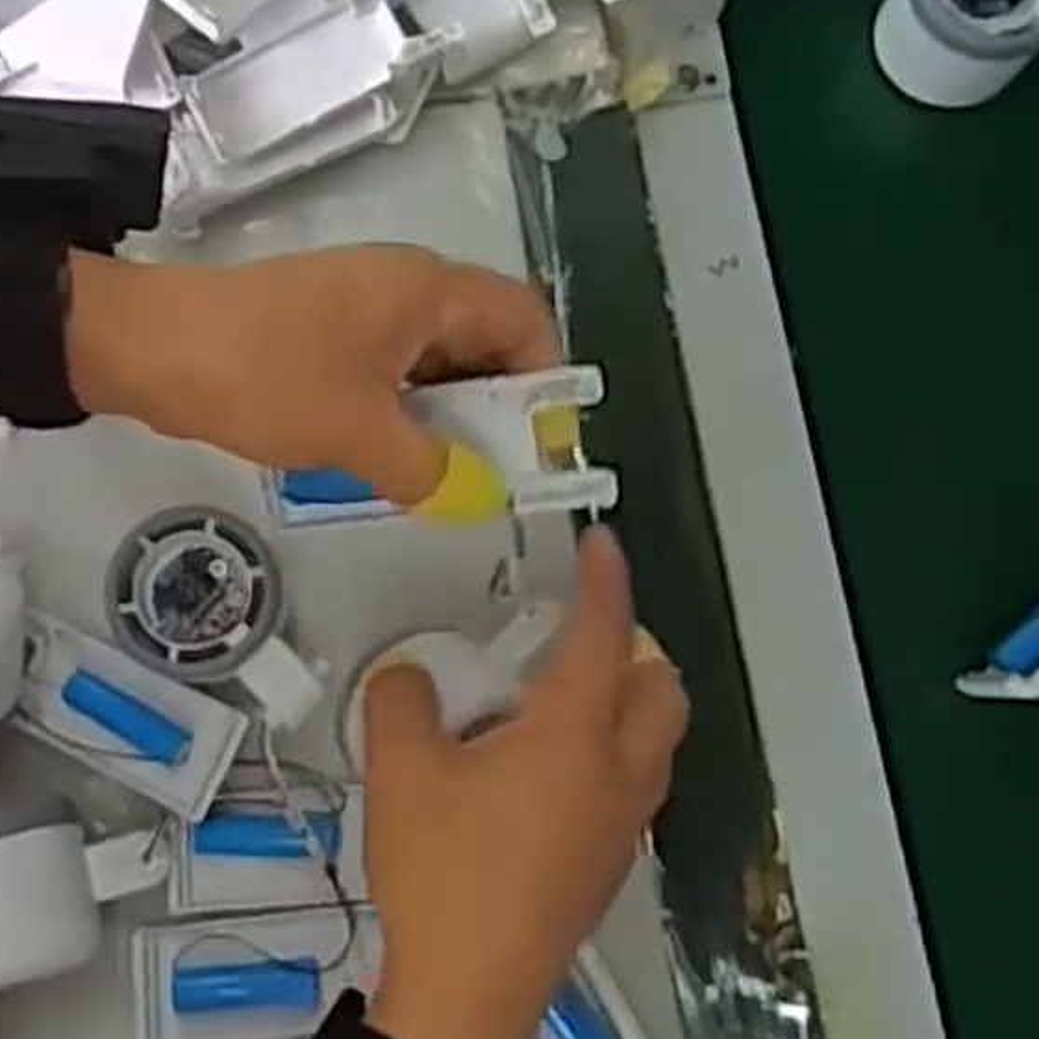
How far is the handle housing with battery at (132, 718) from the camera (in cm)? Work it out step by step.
Endpoints: (25, 671), (227, 774)
True size ≈ 8.0 cm
Apparent size = sqrt((227 - 25)^2 + (774 - 671)^2) = 227 px
Focal length ≈ 1420 px
Depth = focal length * true size / apparent size = 1420 * 8.0 / 227 = 50.0 cm
